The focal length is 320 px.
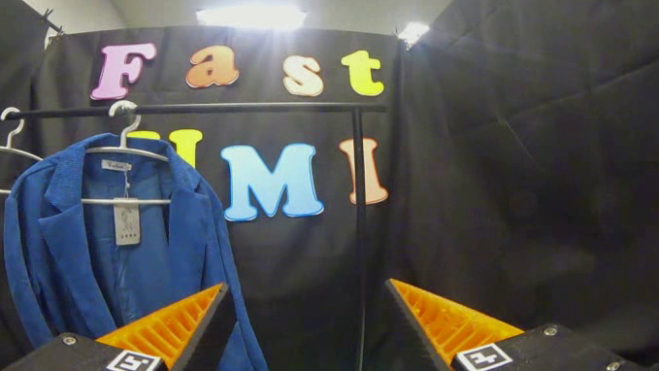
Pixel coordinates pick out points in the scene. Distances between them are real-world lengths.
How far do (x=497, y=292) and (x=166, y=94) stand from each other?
1.328m

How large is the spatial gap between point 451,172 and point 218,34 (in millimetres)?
1125

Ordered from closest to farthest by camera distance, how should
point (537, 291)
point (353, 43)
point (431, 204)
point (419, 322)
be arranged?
point (419, 322)
point (537, 291)
point (431, 204)
point (353, 43)

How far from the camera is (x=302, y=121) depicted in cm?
118.2

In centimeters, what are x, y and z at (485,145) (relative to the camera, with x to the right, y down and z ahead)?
(43.1, -11.1, 77.0)

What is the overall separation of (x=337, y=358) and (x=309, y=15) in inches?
126.32

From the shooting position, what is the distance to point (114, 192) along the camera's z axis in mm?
416

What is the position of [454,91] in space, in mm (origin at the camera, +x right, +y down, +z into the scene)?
(420, -335, 920)

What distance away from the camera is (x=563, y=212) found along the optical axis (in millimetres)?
508

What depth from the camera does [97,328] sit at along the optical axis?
34.3cm

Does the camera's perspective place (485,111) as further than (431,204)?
No

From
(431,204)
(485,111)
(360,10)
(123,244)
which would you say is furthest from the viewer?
(360,10)

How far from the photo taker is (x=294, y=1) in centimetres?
245.3

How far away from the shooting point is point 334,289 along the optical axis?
1076mm

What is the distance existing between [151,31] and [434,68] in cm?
120.5

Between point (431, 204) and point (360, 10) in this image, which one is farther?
point (360, 10)

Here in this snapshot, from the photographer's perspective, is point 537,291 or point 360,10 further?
point 360,10

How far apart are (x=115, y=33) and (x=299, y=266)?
135.1 centimetres

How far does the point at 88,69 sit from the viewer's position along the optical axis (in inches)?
36.08

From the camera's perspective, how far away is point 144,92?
1007 millimetres

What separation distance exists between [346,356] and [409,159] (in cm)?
91.6

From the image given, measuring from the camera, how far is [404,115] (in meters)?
1.264

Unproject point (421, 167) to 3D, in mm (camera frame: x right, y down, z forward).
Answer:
(354, -71, 1149)
